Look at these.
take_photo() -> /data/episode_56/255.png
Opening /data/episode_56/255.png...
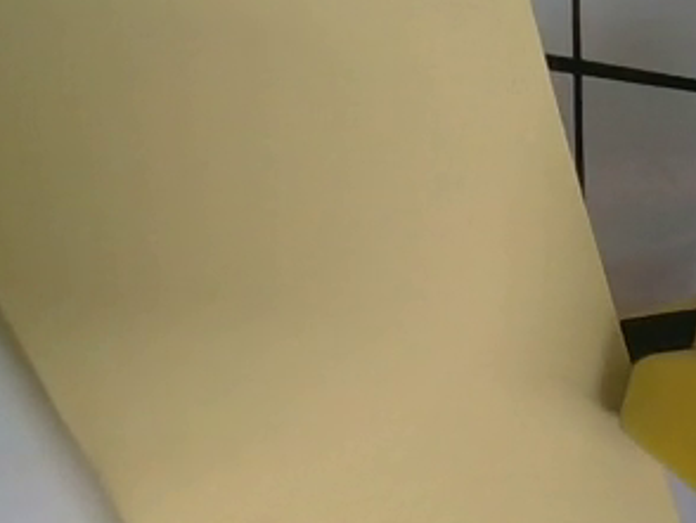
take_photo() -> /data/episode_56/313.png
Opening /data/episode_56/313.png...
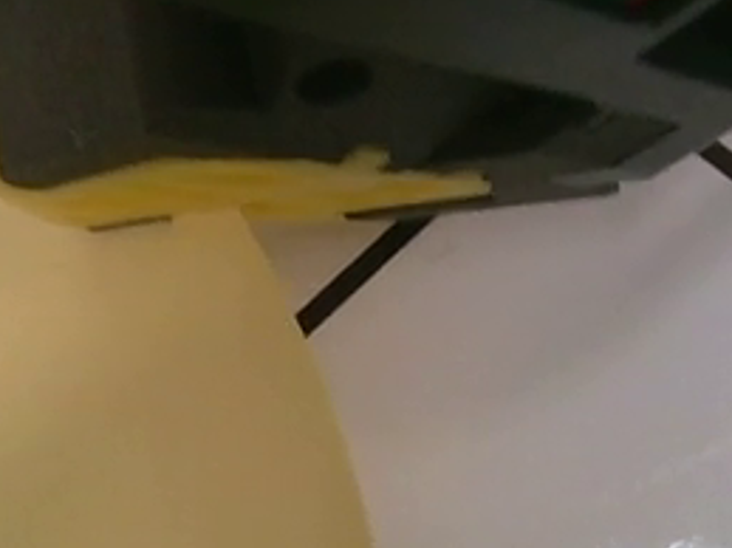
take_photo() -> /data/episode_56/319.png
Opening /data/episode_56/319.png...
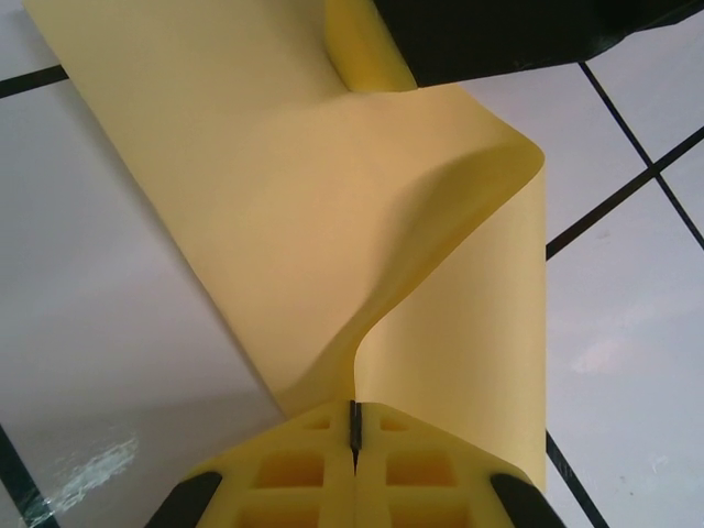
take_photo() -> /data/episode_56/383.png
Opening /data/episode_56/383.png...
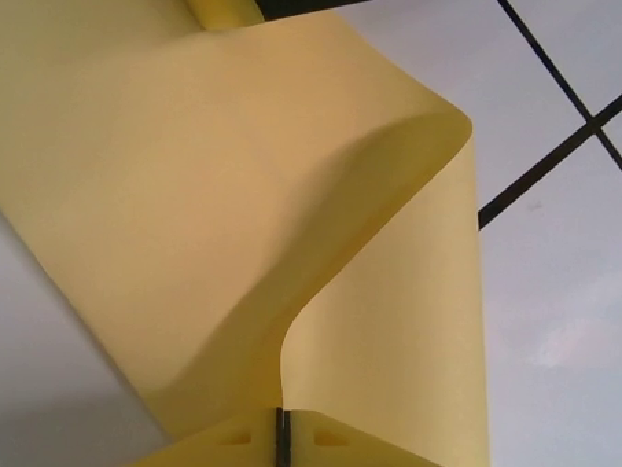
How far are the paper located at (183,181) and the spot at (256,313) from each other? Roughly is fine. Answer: 3 centimeters
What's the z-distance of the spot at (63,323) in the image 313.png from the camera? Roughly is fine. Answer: 17 centimeters
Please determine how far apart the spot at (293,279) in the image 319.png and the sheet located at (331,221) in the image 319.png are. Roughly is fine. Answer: 2 centimeters
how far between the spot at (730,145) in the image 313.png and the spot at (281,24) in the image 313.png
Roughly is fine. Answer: 12 centimeters
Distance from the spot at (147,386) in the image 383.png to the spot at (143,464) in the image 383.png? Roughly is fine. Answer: 3 centimeters
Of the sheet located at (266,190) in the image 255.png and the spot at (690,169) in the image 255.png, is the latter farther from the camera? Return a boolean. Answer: True
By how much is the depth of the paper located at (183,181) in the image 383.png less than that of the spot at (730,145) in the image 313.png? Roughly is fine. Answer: 6 centimeters
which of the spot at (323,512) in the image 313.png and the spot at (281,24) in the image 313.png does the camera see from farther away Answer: The spot at (323,512) in the image 313.png
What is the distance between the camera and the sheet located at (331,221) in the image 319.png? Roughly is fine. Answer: 11 centimeters
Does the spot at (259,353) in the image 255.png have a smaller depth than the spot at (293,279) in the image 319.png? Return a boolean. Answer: False
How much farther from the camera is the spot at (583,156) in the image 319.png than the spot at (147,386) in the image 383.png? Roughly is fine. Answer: 5 centimeters
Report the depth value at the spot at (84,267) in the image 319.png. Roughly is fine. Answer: 9 centimeters
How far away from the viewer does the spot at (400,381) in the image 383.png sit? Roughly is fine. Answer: 11 centimeters
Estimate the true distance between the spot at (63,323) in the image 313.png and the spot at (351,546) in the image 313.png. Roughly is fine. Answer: 6 centimeters
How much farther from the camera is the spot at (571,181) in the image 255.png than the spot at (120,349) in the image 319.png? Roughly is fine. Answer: 7 centimeters
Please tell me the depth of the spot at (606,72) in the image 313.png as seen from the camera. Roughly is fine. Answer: 8 centimeters
